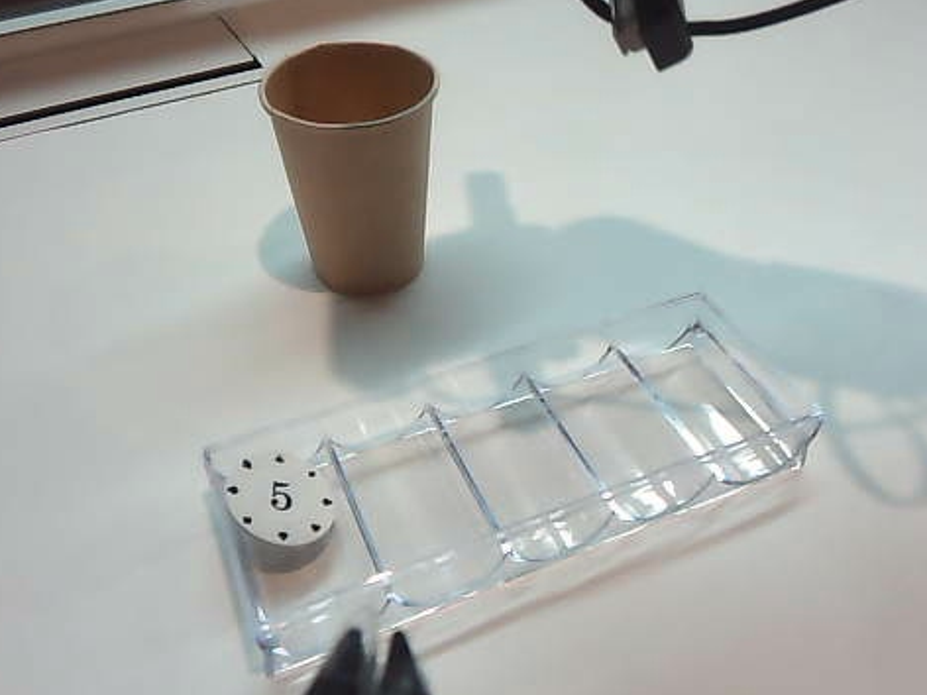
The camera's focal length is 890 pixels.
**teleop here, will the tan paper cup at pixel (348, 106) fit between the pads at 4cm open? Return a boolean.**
False

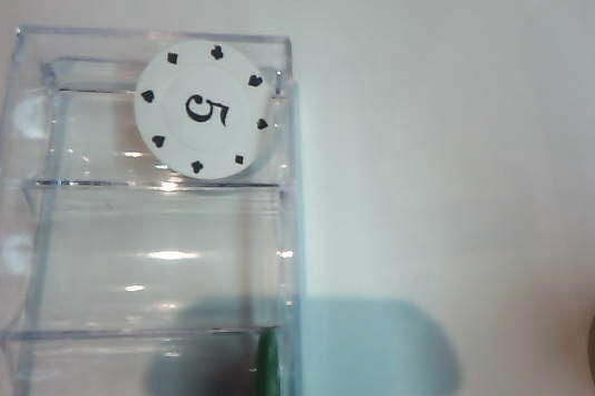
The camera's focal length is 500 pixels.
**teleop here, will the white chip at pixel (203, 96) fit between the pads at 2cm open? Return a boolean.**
False

